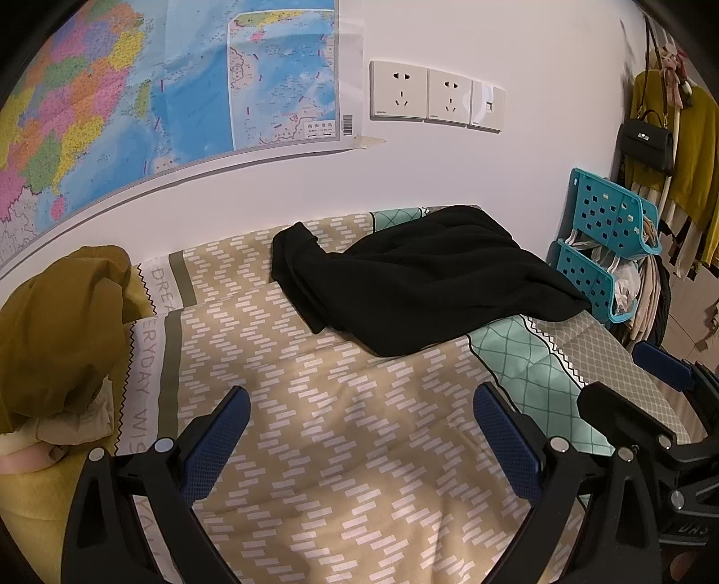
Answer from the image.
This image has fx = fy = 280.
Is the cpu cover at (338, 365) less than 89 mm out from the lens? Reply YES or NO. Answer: No cpu cover in view, so I can't say.
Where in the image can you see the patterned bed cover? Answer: (337, 426)
